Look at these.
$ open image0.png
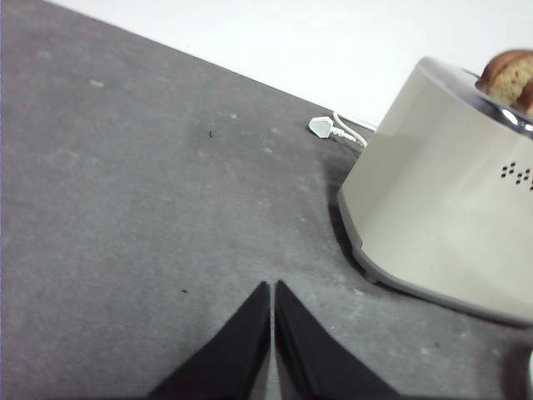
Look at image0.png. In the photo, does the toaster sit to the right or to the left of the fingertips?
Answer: Right.
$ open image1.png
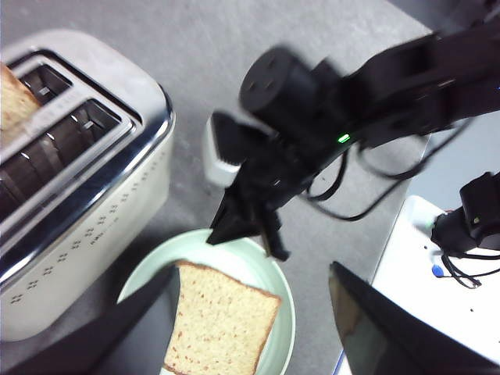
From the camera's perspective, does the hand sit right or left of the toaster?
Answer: Right.
